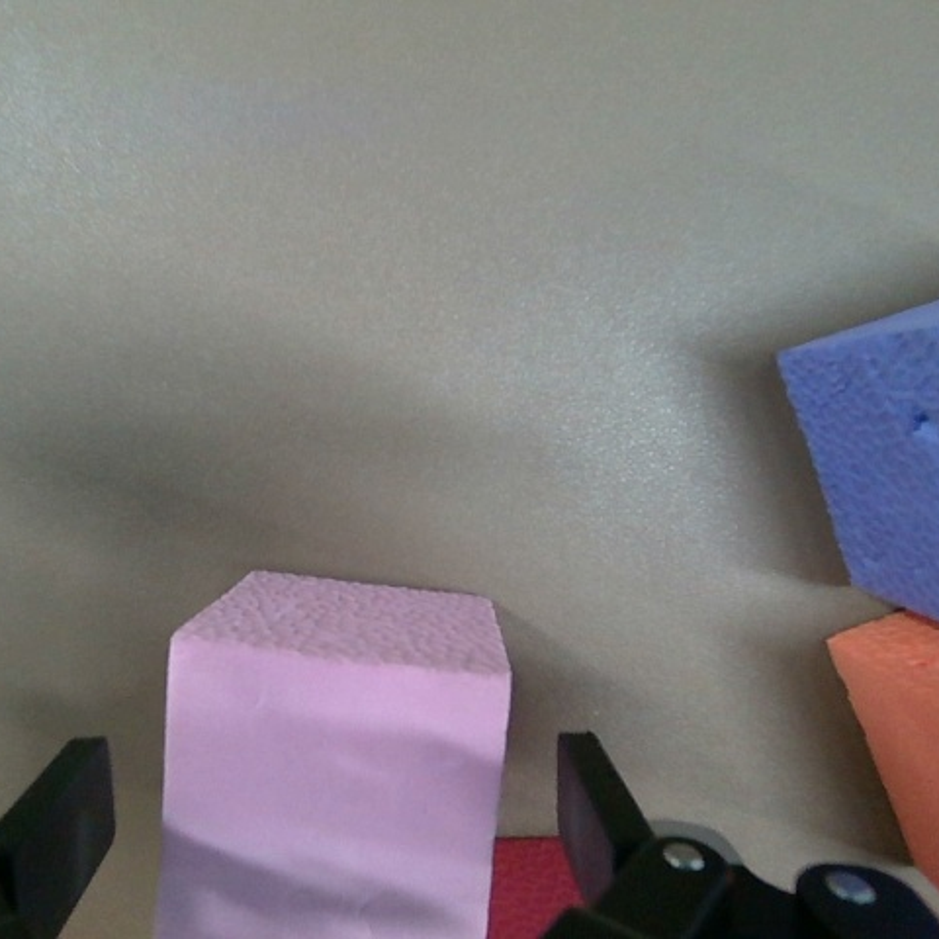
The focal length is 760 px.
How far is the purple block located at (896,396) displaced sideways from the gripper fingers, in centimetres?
Right 10.4 cm
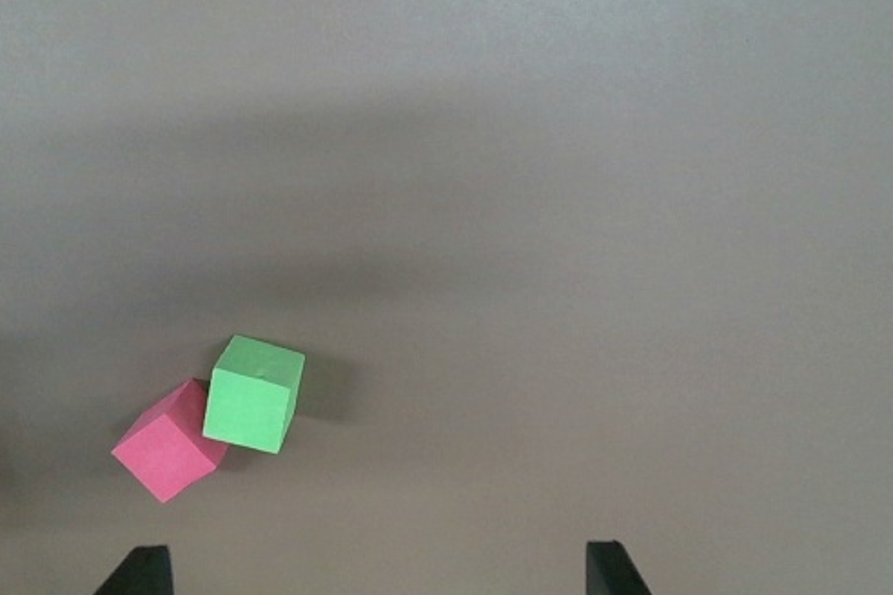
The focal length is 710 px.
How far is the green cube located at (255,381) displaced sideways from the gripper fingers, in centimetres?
Left 11.2 cm
